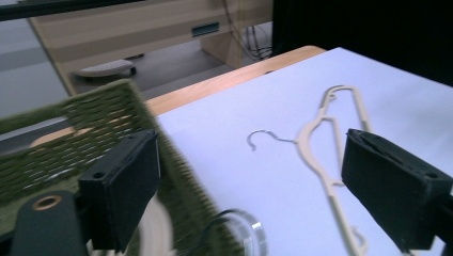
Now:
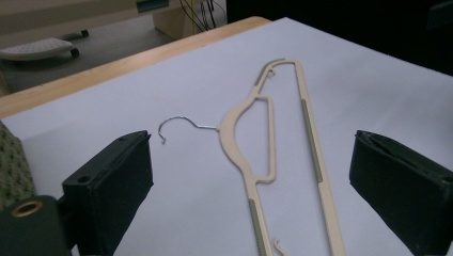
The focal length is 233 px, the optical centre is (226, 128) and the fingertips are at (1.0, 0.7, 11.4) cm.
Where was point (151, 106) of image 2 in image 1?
[237, 121]
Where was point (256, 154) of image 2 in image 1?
[329, 162]
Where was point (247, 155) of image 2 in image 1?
[322, 163]
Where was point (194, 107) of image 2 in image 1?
[272, 123]
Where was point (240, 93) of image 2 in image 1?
[308, 114]
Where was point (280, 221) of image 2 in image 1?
[356, 214]
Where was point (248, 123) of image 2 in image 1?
[319, 138]
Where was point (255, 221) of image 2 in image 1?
[336, 212]
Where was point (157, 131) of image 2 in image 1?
[246, 141]
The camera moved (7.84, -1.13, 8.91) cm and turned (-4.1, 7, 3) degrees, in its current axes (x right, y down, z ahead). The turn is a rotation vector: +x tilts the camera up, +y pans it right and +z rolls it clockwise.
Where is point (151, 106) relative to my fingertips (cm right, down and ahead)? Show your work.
Match in image 1: (237, 121)
Lens distortion: small
Corrected for the turn = (237, 121) rotated by (4.1, -7, -3) degrees = (208, 104)
Shift in x = 208 - 151 = 57 px
Pixels from centre = 208 - 226 = -18 px
Depth = (focal length × move right - pixels from centre × move ahead) / shift = (233 × 7.84 - (-18) × 8.91) / 57 = (1826.72 - (-160.38)) / 57 = 1987.1 / 57 = 34.9 cm
Right of the camera ≈ -11.4 cm
Down from the camera ≈ -3.3 cm
Offset = (right, down, depth) - fingertips = (-11.4, -3.3, 34.9) - (1.0, 0.7, 11.4) = (-12.4, -4.0, 23.5) cm
Between the fingers? no
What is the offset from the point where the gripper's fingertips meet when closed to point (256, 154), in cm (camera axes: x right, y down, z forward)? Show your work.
Match in image 1: (329, 162)
Lens distortion: small
Corrected for the turn = (329, 162) rotated by (4.1, -7, -3) degrees = (297, 140)
Shift in x = 297 - 256 = 41 px
Pixels from centre = 297 - 226 = 71 px
Depth = (focal length × move right - pixels from centre × move ahead) / shift = (233 × 7.84 - 71 × 8.91) / 41 = (1826.72 - 632.61) / 41 = 1194.11 / 41 = 29.1 cm
Right of the camera = (x - centre x) × depth / focal length = (256 - 226) × 29.1 / 233 = 3.7 cm
Down from the camera = (y - centre y) × depth / focal length = (154 - 128) × 29.1 / 233 = 3.2 cm
Offset = (right, down, depth) - fingertips = (3.7, 3.2, 29.1) - (1.0, 0.7, 11.4) = (2.7, 2.5, 17.7) cm
Between the fingers? no
